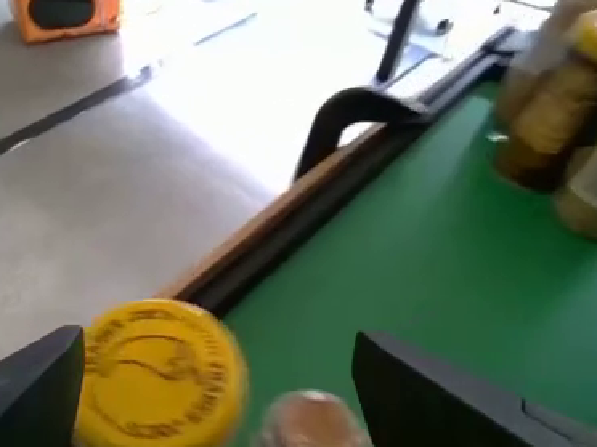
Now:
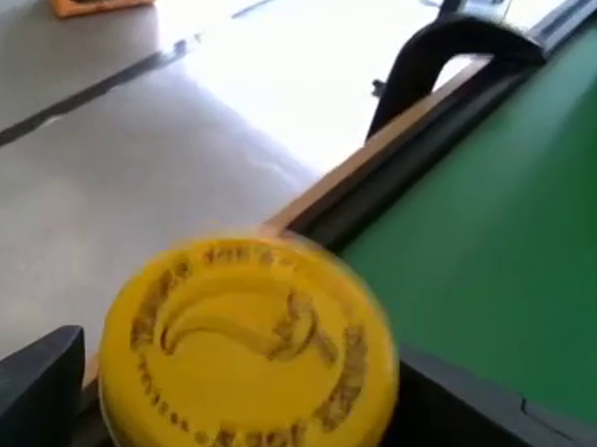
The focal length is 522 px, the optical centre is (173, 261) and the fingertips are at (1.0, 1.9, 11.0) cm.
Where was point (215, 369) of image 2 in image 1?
[130, 388]
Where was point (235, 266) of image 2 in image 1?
[148, 321]
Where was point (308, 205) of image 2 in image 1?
[233, 247]
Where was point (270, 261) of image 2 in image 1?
[170, 319]
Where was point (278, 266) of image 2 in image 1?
[174, 322]
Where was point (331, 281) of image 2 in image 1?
[206, 331]
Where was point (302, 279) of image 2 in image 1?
[188, 330]
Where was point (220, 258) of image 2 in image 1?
[136, 319]
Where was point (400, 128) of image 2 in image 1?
[308, 182]
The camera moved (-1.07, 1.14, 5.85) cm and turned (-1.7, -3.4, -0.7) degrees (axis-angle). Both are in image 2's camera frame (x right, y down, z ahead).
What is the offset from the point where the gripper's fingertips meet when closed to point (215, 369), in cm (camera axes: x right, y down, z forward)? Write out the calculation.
Match in image 1: (130, 388)
Lens distortion: small
Without the rotation = (130, 388) rotated by (1.7, 3.4, 0.7) degrees = (160, 371)
Disparity in x = 160 - 215 = -55 px
Pixels from centre = 160 - 173 = -13 px
Depth = (focal length × move right - pixels from centre × move ahead) / disparity = (522 × (-1.07) - (-13) × 5.85) / (-55) = (-558.54 - (-76.05)) / (-55) = -482.49 / (-55) = 8.8 cm
Right of the camera = (x - centre x) × depth / focal length = (215 - 173) × 8.8 / 522 = 0.7 cm
Down from the camera = (y - centre y) × depth / focal length = (369 - 261) × 8.8 / 522 = 1.8 cm
From the fingertips = (right, down, depth) - fingertips = (0.7, 1.8, 8.8) - (1.0, 1.9, 11.0) = (-0.3, -0.1, -2.2) cm
Between the fingers? yes
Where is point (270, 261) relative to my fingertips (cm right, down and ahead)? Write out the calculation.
Match in image 1: (170, 319)
Lens distortion: small
Without the rotation = (170, 319) rotated by (1.7, 3.4, 0.7) degrees = (200, 304)
Disparity in x = 200 - 270 = -70 px
Pixels from centre = 200 - 173 = 27 px
Depth = (focal length × move right - pixels from centre × move ahead) / disparity = (522 × (-1.07) - 27 × 5.85) / (-70) = (-558.54 - 157.95) / (-70) = -716.49 / (-70) = 10.2 cm
Right of the camera = (x - centre x) × depth / focal length = (270 - 173) × 10.2 / 522 = 1.9 cm
Down from the camera = (y - centre y) × depth / focal length = (261 - 261) × 10.2 / 522 = 0.0 cm
From the fingertips = (right, down, depth) - fingertips = (1.9, 0.0, 10.2) - (1.0, 1.9, 11.0) = (0.9, -1.9, -0.8) cm
Between the fingers? no
